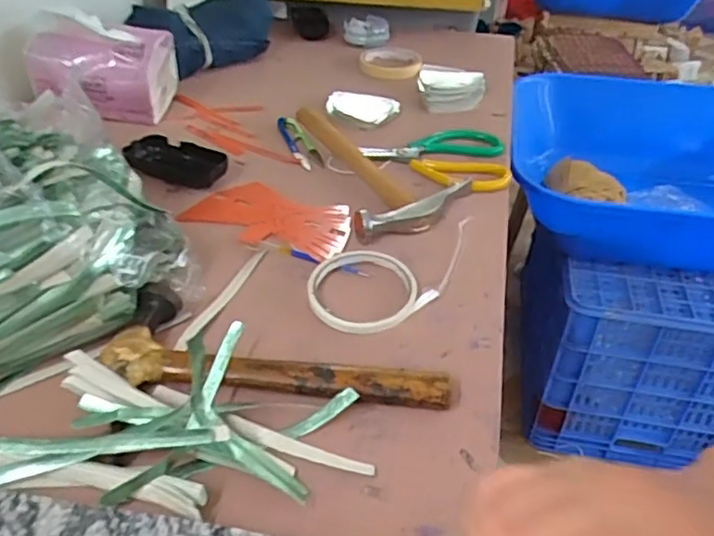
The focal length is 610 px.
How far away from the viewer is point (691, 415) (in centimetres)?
110.1

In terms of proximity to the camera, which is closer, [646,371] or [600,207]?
[600,207]

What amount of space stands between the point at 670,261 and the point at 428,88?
0.559m

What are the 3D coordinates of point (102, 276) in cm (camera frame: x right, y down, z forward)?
(-17.7, 0.6, 42.6)

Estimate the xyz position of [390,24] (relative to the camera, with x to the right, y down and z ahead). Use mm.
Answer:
(54, -390, 980)

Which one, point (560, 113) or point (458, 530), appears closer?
point (458, 530)

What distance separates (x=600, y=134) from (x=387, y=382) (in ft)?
3.718

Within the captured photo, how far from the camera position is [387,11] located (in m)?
0.973

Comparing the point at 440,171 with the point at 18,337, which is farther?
the point at 440,171

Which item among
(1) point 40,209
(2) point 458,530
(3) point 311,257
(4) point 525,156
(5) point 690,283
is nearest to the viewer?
(2) point 458,530

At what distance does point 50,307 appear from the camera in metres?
0.415

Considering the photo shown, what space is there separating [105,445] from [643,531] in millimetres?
298

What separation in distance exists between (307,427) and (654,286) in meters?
0.847

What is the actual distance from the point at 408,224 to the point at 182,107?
0.373 m

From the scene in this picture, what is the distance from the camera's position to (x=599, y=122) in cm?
133.3

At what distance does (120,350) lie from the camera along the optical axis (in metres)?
0.417

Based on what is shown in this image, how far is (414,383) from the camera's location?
0.413m

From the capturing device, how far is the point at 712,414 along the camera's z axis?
1088 mm

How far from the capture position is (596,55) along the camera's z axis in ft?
4.835

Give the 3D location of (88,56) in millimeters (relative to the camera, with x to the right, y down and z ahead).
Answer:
(-304, -240, 693)

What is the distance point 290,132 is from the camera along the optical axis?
726 millimetres

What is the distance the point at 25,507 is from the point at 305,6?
0.898 metres

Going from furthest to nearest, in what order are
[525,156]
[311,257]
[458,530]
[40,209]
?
[525,156], [311,257], [40,209], [458,530]
